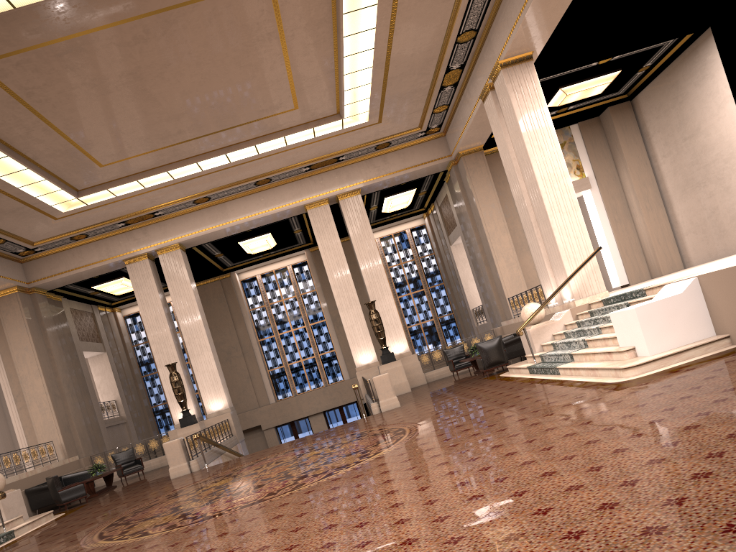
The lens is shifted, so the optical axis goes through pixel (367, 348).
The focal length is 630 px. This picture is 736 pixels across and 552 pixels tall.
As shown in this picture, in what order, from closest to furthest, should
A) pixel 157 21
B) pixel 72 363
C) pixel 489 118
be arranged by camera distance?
pixel 157 21, pixel 489 118, pixel 72 363

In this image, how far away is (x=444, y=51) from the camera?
1408cm

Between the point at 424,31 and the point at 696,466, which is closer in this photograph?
the point at 696,466

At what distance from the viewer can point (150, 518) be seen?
8931 millimetres

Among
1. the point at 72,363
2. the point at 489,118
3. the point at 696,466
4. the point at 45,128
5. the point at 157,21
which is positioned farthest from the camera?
the point at 72,363

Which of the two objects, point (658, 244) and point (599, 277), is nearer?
point (599, 277)

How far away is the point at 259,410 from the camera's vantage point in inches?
1010

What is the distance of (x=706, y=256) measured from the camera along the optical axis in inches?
709

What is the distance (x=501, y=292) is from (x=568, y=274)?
6076 millimetres

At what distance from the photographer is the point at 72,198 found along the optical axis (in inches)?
627

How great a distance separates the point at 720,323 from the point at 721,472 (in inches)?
209

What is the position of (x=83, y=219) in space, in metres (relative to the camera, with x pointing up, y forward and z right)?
(3.59, 17.61, -7.92)

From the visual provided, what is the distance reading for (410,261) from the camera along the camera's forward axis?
2700cm

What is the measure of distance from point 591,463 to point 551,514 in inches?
40.2

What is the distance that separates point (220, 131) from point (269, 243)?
26.3ft

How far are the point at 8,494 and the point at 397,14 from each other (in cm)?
1233

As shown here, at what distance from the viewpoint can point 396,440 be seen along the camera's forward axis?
905 cm

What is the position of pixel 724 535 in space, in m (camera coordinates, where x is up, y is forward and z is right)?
(-0.82, 2.77, 1.56)

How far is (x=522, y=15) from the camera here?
38.2 feet

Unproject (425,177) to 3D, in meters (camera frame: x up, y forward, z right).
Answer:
(5.77, 21.40, 1.96)

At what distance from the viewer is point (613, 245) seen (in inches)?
781

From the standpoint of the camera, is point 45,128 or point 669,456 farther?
point 45,128

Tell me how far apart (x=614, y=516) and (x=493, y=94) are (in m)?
12.9
